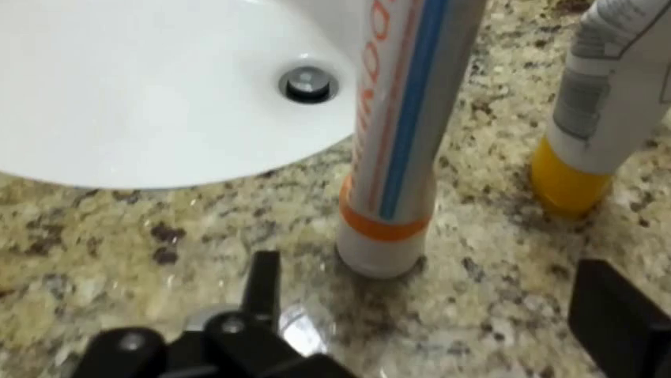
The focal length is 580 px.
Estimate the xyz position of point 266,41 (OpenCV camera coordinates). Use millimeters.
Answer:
(-61, -131, 520)

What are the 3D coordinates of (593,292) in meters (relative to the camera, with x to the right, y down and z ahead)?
(0.068, 0.027, 0.153)

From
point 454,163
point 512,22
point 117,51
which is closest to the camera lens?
point 454,163

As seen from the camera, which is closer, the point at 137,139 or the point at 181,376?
the point at 181,376

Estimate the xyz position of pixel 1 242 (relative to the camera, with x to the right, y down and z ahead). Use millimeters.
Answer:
(-126, 20, 216)

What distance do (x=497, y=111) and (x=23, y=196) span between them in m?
0.214

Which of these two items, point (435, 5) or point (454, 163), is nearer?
point (435, 5)

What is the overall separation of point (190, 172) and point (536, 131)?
23.5cm

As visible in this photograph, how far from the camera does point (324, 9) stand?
1.713 feet

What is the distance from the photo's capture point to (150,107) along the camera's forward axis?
44.3cm

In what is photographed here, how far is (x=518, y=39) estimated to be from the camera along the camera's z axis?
0.322 metres

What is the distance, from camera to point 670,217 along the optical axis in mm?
243

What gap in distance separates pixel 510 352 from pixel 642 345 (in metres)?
0.072

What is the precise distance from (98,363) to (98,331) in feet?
0.340

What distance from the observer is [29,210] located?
22.6 centimetres

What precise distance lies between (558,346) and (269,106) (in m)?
0.325

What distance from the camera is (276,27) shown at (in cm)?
53.0

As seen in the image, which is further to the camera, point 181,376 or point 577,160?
point 577,160

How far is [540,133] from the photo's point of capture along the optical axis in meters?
0.274

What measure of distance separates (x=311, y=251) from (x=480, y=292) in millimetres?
65

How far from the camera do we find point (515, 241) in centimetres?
23.0

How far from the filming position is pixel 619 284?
5.59 inches

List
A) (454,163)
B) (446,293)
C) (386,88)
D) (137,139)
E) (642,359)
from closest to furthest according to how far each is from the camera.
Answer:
1. (642,359)
2. (386,88)
3. (446,293)
4. (454,163)
5. (137,139)
